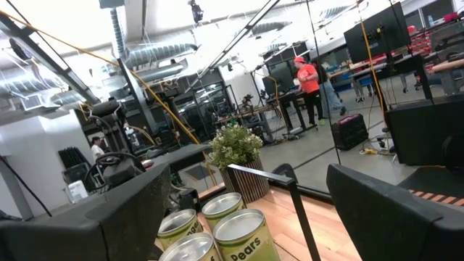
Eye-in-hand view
(1) To aim the TCP right at the green can near 226,204, is that up or down in the image?
Solution: Nudge it down.
(2) Teleop check — nudging the hand 50 centimetres forward, would it still be short of the green can near 226,204?
Solution: Nope.
(3) Exercise: find the lateral displacement from the fingertips to the green can near 226,204.
Solution: About 1.6 centimetres to the left, I think.
